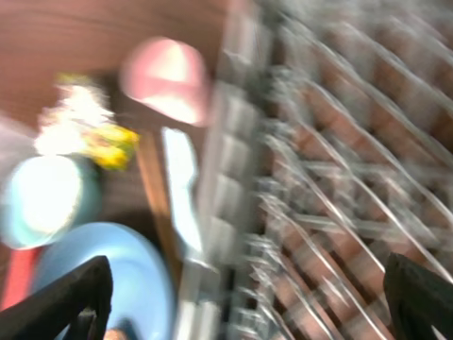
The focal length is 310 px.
Input: Estimate how far the pinkish cup sits to the left or right of the gripper tips. (Unit: inches) Reply in plain English.
Output: The left/right displacement of the pinkish cup relative to the tool tip is 3.8 inches to the left.
Input: Vertical misalignment, gripper frame, to the pinkish cup: how much and which way? (Unit: inches) Reply in plain English.
Output: The TCP, moving up or down in the tool frame to center on the pinkish cup, needs to go 0.9 inches up.
